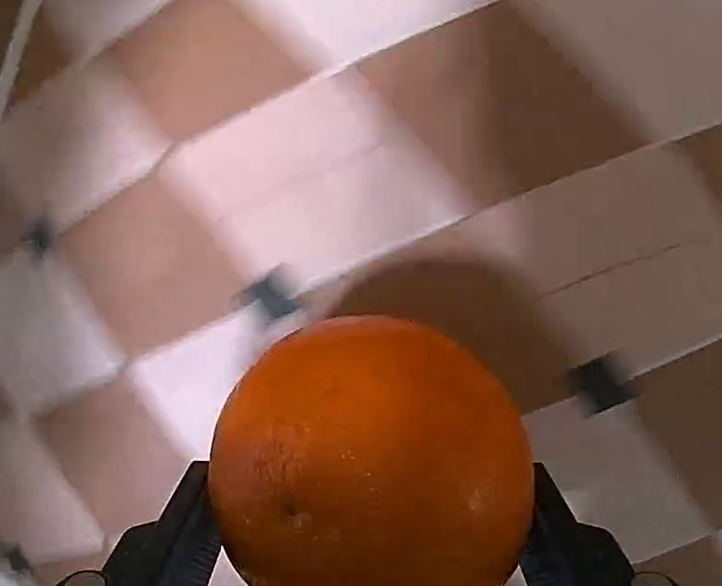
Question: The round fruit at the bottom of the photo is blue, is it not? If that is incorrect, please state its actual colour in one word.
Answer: Orange

Question: Can you tell how far the checkered mat at 462,113 is from the camera? Use a full sentence.
Answer: From the viewpoint of this photo, the checkered mat at 462,113 is 0.146 m away.

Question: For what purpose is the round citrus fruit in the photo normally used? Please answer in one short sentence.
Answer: It is normally eaten or squeezed for its juice.

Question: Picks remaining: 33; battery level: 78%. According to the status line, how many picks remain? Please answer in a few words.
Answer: 33 picks remain.

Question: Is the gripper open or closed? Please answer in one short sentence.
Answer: The gripper is closed around a round fruit.

